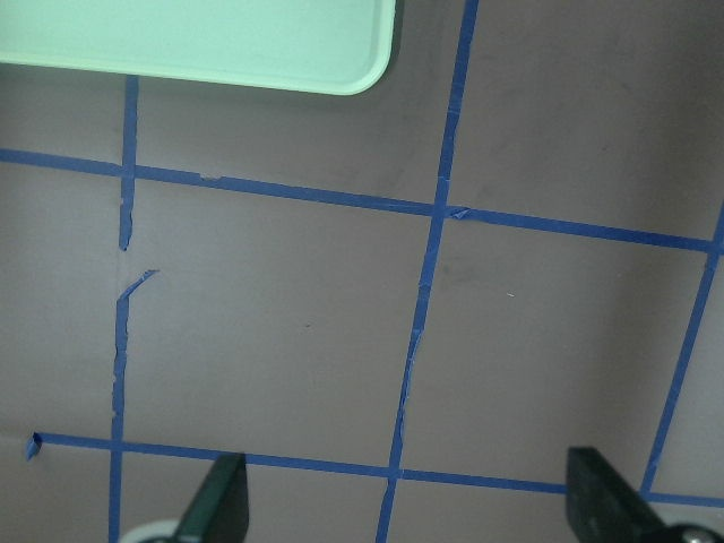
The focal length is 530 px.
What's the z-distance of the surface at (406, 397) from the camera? Around 453 mm.
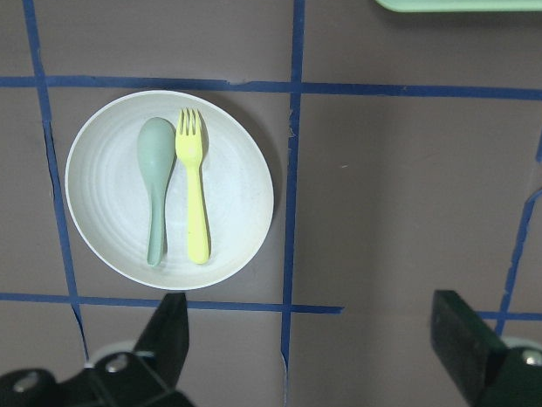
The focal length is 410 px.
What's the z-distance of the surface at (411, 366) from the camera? Around 471 mm.
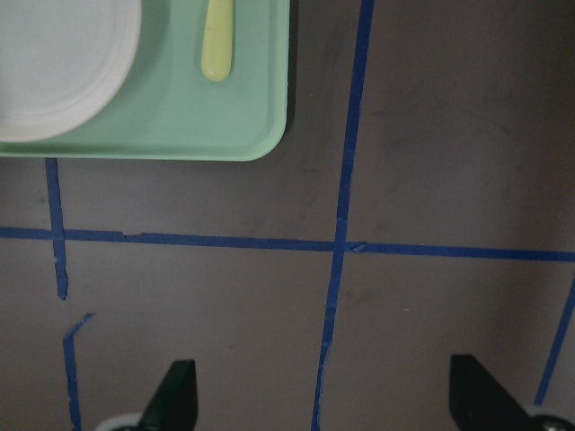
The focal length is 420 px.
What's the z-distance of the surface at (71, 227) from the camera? Around 352 mm.
